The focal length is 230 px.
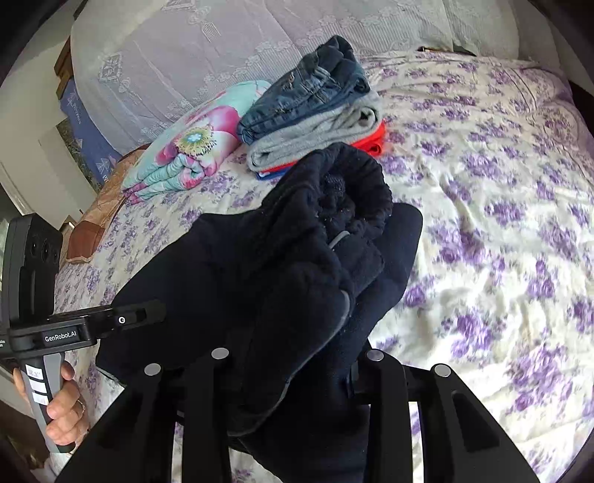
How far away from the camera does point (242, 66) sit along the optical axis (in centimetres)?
53.6

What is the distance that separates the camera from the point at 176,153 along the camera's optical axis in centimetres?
41.0

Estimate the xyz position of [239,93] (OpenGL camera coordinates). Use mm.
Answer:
(-163, 445, -509)

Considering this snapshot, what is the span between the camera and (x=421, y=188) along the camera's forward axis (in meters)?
0.24

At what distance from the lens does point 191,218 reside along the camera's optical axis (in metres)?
0.36

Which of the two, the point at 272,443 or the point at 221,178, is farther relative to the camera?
the point at 221,178

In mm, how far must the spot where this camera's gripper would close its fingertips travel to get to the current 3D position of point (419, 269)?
123

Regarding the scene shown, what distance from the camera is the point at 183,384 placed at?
0.07 meters

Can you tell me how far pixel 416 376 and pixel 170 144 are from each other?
0.55m

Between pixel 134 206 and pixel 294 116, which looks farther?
pixel 134 206

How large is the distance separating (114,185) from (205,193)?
569 millimetres

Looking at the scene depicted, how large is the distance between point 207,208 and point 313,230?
1.060 feet

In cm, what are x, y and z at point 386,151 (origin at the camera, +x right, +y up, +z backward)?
(13.7, 15.9, -31.2)

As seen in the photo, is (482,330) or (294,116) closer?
(482,330)

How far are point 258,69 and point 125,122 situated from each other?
66.9cm

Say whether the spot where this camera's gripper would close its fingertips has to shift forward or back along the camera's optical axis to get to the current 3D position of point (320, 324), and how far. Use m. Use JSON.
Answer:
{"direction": "back", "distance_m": 0.054}

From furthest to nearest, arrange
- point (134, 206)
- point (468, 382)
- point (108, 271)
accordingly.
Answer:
point (134, 206), point (108, 271), point (468, 382)

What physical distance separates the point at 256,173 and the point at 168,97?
678mm

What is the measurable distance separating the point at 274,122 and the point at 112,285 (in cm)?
43.8

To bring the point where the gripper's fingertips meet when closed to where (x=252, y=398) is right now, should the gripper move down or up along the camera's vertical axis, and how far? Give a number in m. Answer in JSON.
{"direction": "down", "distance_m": 0.019}

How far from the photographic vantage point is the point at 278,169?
1.179 ft

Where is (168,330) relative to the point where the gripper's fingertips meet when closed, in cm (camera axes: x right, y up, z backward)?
(-10.6, -2.6, -2.7)

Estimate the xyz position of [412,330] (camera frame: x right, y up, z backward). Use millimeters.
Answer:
(88, -59, -154)

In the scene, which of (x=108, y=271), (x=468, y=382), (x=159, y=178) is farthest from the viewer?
(x=159, y=178)

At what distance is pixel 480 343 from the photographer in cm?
12.7

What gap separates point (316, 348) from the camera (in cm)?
7.6

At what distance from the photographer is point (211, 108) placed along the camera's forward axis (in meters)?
0.48
